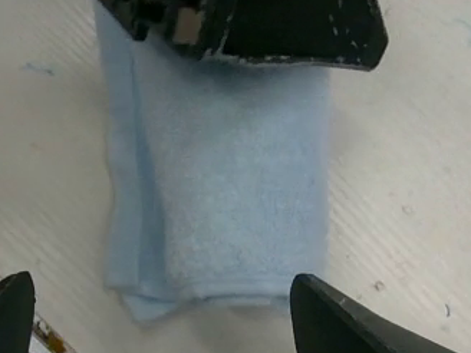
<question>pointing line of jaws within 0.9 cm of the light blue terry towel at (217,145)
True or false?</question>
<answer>false</answer>
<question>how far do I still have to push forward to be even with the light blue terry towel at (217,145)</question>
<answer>67 mm</answer>
